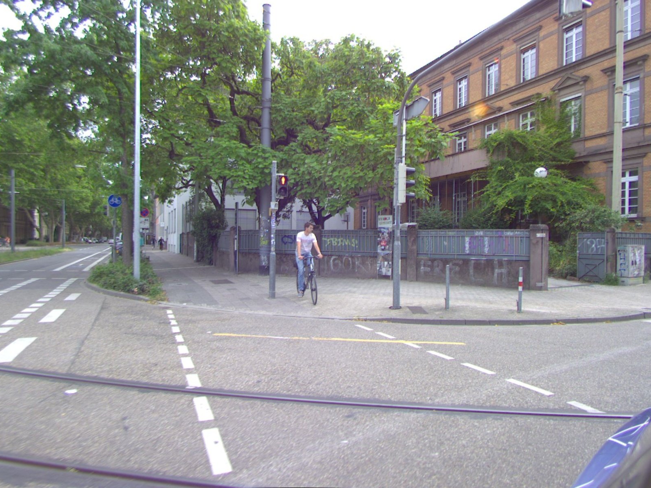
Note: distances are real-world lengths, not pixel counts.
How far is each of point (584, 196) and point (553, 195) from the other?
2251 mm

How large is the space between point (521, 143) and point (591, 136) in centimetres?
348

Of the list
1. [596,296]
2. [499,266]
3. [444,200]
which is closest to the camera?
[596,296]

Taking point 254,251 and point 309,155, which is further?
point 254,251

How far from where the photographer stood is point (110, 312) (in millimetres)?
8394

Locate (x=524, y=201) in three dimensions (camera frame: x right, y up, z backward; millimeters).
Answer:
(9581, 1974, -20261)

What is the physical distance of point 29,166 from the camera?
39333mm

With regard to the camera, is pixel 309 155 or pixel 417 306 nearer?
pixel 417 306

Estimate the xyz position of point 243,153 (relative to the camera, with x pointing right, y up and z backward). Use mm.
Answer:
(-2972, 3172, -14421)

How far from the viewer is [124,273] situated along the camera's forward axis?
43.0ft

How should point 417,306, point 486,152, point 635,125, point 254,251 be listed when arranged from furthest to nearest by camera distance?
point 486,152 > point 635,125 > point 254,251 > point 417,306

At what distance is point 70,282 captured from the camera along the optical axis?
14.4 m

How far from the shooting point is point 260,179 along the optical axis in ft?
47.3

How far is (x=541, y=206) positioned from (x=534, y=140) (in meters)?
4.39

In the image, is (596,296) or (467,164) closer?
(596,296)

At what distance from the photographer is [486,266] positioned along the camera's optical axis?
13854mm

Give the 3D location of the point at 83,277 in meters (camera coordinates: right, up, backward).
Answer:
(-10.19, -1.37, -16.32)

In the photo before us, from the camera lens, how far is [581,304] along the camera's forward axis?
34.1ft

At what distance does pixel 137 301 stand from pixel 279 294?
12.2 feet

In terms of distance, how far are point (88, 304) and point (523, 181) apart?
1970cm

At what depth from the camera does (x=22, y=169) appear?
1492 inches

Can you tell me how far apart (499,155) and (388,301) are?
16428 mm

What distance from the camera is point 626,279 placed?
15.0 m
